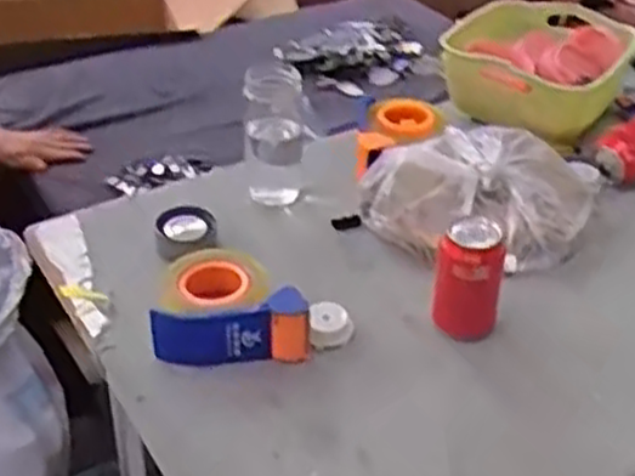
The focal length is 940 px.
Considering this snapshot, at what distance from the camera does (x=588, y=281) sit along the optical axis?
965mm

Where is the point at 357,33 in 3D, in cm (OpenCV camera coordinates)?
(7.3, -37.1, 169.7)

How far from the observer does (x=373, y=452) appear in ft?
2.666

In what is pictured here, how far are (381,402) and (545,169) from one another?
36.2cm

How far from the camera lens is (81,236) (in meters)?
0.996

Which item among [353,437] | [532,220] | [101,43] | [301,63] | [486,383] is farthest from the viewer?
[101,43]

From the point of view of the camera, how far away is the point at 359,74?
5.397ft

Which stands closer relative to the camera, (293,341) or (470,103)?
(293,341)

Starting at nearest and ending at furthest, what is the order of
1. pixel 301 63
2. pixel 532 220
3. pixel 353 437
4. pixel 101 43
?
pixel 353 437 < pixel 532 220 < pixel 301 63 < pixel 101 43

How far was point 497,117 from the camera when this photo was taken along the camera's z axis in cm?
117.4

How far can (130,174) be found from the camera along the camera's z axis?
4.524 feet

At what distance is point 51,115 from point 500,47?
0.743 metres

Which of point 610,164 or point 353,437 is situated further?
point 610,164

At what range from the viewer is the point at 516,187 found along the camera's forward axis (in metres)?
1.020

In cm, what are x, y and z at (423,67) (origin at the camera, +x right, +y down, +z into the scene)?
(19.4, -31.4, 171.8)

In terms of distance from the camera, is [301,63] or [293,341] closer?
[293,341]

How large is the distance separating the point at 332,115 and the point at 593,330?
1.986 feet

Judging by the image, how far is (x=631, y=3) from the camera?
1600mm

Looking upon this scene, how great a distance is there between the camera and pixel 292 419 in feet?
2.692

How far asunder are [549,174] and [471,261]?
0.761 ft

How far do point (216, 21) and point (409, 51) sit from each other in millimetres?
385

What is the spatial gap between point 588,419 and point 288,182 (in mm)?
462

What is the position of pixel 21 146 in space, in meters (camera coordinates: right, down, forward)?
(-0.472, -0.147, 1.516)
